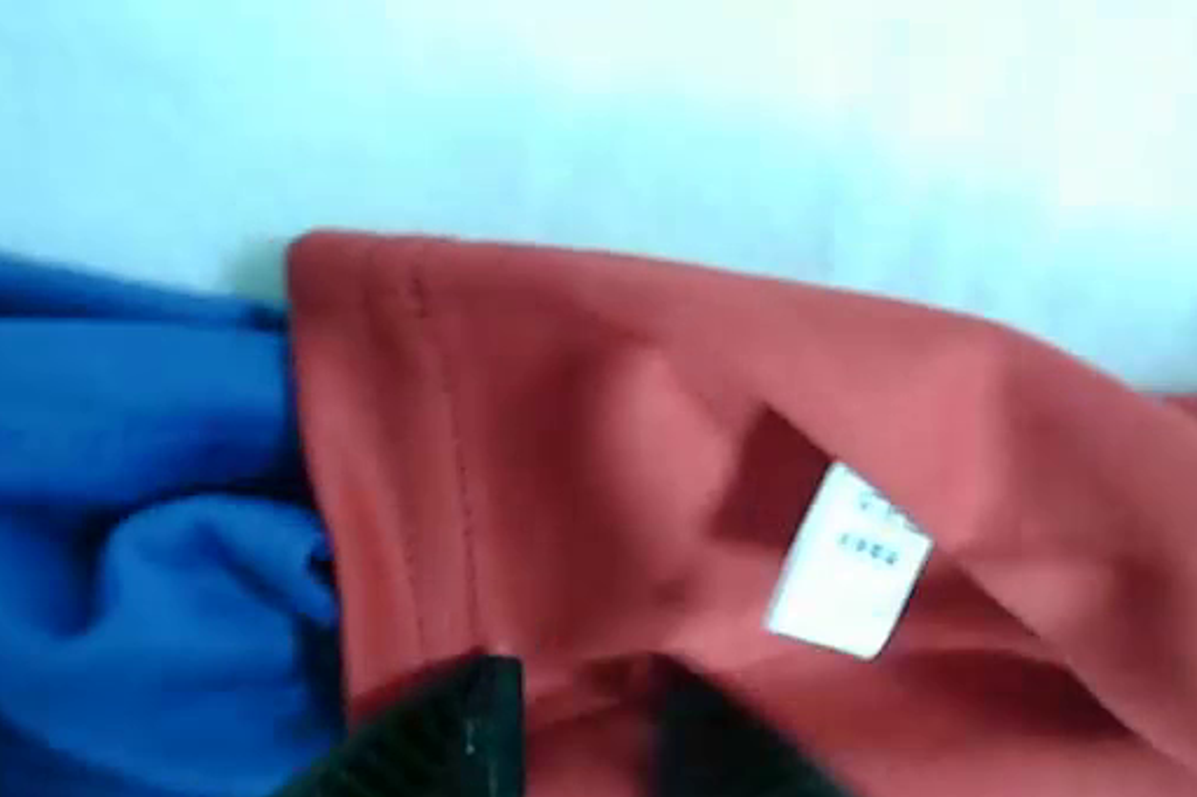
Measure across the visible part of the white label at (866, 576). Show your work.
Physical size ≈ 1.6 cm
Edge pixels: (793, 542), (907, 596)
Size in the image = √((907 − 793)² + (596 − 542)²) = 126 px
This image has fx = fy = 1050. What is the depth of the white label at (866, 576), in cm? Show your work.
Depth = focal length × physical size / size in the image = 1050 × 1.6 / 126 = 13.3 cm
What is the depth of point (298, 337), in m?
0.112
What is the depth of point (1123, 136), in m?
0.114
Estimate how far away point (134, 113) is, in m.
0.112
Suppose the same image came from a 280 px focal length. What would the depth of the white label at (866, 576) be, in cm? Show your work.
Depth = focal length × physical size / size in the image = 280 × 1.6 / 126 = 3.6 cm
